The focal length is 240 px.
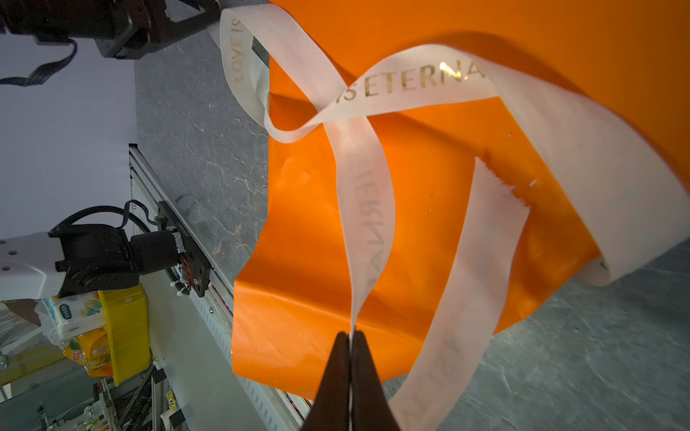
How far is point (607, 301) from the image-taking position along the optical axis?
0.358 feet

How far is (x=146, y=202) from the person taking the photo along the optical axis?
1.768 ft

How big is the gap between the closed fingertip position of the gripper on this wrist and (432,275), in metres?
0.061

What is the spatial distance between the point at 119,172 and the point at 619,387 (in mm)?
845

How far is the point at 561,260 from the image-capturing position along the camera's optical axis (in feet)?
0.327

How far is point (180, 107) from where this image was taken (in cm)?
36.5

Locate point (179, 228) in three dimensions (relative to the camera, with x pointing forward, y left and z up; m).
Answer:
(0.422, 0.295, -0.034)

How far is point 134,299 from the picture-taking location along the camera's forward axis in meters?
0.642

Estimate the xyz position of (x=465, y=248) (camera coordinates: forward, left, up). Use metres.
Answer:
(0.117, -0.057, -0.019)

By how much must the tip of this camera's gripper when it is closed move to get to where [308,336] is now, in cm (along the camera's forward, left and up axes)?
(5.8, 2.4, -2.6)

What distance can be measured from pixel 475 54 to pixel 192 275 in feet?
1.547

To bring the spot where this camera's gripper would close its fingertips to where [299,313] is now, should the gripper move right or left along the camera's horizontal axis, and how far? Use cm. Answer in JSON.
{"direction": "left", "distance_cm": 2.9}

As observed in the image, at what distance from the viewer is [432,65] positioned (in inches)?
4.18

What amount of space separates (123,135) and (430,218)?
0.717m

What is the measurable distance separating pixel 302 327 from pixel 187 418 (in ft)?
2.268

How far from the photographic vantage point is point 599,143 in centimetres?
8.3

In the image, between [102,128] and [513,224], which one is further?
[102,128]

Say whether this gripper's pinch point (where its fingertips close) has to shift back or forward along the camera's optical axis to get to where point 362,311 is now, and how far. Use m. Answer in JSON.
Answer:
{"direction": "forward", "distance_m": 0.047}

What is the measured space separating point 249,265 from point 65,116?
2.006 ft

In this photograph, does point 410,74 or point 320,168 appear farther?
point 320,168

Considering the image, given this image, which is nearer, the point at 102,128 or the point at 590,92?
the point at 590,92

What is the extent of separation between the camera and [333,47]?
14.2 centimetres

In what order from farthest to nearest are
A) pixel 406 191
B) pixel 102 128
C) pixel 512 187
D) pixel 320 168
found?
pixel 102 128 → pixel 320 168 → pixel 406 191 → pixel 512 187

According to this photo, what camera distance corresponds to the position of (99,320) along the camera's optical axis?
60.4 cm

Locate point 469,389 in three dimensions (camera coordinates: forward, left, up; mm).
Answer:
(153, -76, -108)

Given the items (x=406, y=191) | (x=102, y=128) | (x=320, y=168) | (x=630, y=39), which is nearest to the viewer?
(x=630, y=39)

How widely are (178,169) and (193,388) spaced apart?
0.437 m
